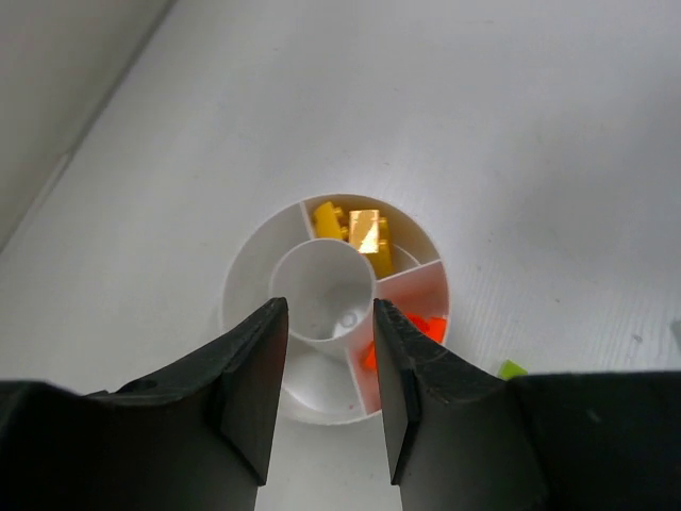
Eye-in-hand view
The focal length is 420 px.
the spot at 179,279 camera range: 38.6 centimeters
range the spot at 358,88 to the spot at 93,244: 31.0 centimeters
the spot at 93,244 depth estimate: 41.7 centimeters
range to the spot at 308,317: 26.0 centimeters
